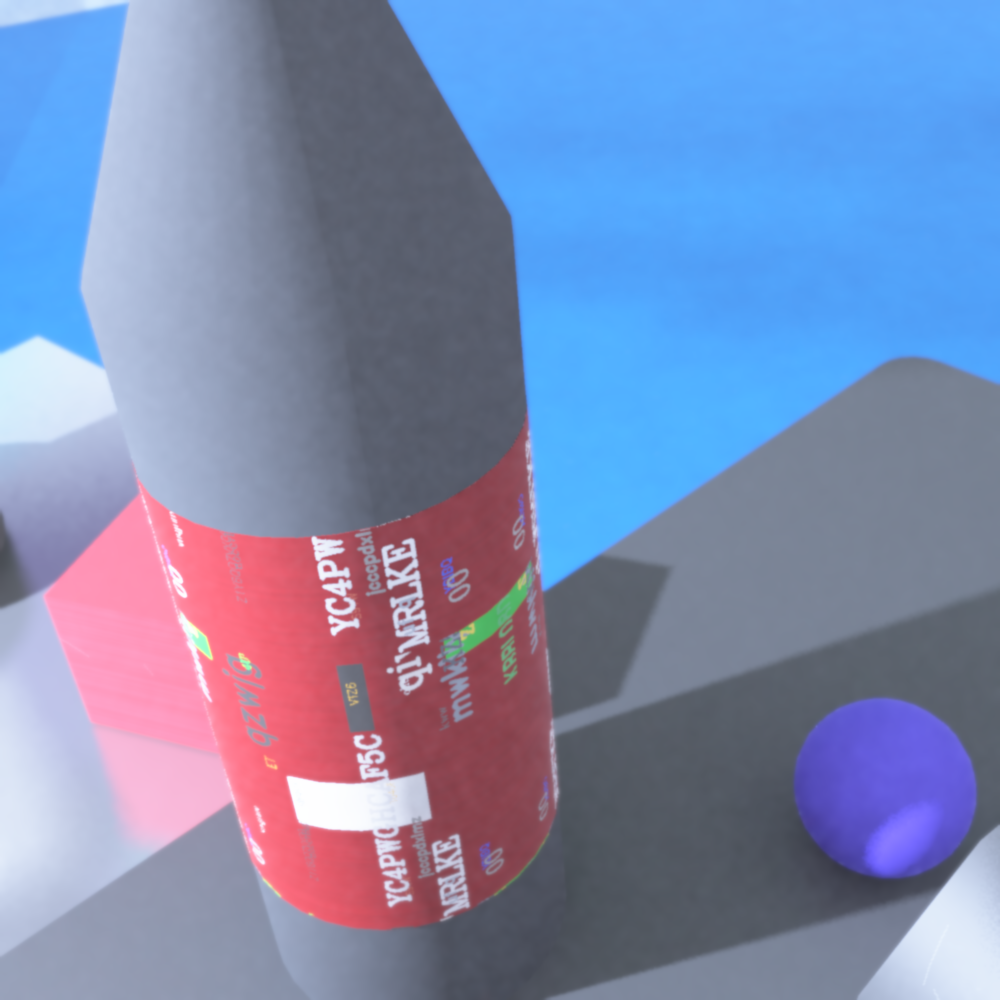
Find the depth of the spot at pixel (x=403, y=218). (Unit: centimeters) No need to be exact. Answer: 21 cm.
Depth estimate for the ball seen at (x=885, y=788), please. (Unit: centimeters) No need to be exact. Answer: 31 cm.
Figure out the depth difference between the spot at pixel (x=341, y=906) and the closer spot at pixel (x=339, y=435)
(Unit: centimeters) No need to be exact. Answer: 7 cm.
depth of the spot at pixel (x=22, y=704)
(Unit: centimeters) No need to be exact. Answer: 42 cm.
